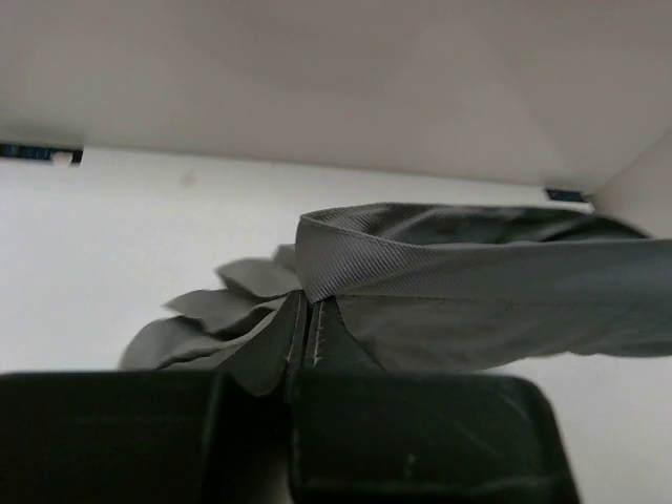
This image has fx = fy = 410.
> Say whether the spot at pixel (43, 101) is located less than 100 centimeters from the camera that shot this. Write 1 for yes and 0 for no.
1
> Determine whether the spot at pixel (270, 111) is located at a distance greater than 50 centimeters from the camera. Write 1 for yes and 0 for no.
1
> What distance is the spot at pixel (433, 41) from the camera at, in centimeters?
54.9
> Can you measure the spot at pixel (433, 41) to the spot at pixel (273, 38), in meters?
0.213
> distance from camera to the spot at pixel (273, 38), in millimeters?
521
